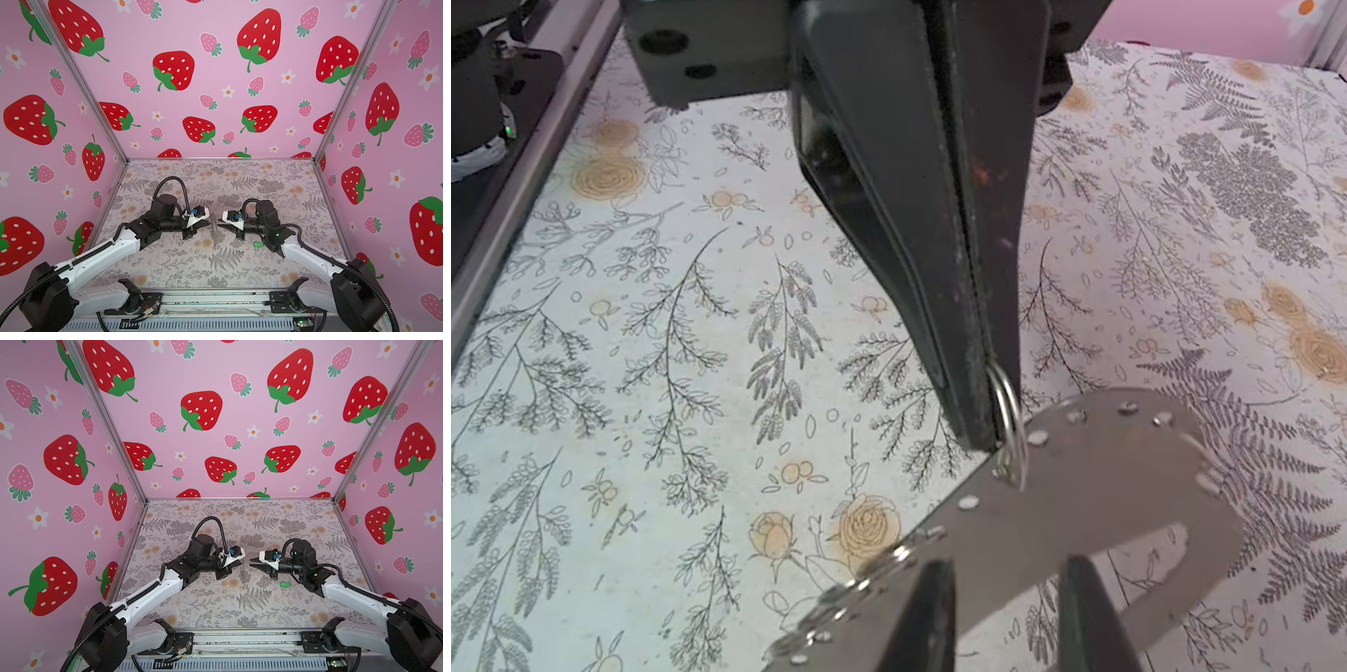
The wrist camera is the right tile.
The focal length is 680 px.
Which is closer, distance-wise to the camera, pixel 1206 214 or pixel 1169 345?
pixel 1169 345

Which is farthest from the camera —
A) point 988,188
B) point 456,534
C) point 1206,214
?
point 1206,214

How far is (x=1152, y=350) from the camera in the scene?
1.284ft

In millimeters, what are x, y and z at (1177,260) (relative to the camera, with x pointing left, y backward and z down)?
(-192, -442, -48)

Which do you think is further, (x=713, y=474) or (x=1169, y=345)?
(x=1169, y=345)

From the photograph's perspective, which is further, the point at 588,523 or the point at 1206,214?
the point at 1206,214

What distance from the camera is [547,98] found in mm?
456

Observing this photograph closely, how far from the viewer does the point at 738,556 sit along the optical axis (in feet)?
0.998

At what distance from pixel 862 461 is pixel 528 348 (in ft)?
0.531

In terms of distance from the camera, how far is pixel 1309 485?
34.9cm

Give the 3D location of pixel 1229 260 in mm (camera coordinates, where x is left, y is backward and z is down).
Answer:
(-232, -448, -49)

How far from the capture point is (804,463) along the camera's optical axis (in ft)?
1.086

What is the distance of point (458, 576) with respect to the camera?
293mm

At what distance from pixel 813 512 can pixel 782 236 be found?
6.35 inches

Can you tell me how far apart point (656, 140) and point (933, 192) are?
383 millimetres

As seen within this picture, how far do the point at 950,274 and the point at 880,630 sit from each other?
0.062 m

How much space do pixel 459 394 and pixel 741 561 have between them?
0.144 metres

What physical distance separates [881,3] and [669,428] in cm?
26.0

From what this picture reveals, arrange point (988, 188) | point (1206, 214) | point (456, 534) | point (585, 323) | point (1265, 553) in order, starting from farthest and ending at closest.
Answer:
point (1206, 214) → point (585, 323) → point (1265, 553) → point (456, 534) → point (988, 188)

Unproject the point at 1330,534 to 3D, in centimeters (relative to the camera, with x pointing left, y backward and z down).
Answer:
(-21.8, -33.3, 9.3)

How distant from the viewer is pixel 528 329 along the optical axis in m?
0.359

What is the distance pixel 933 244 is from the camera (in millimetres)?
120

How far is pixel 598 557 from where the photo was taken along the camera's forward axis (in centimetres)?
30.1
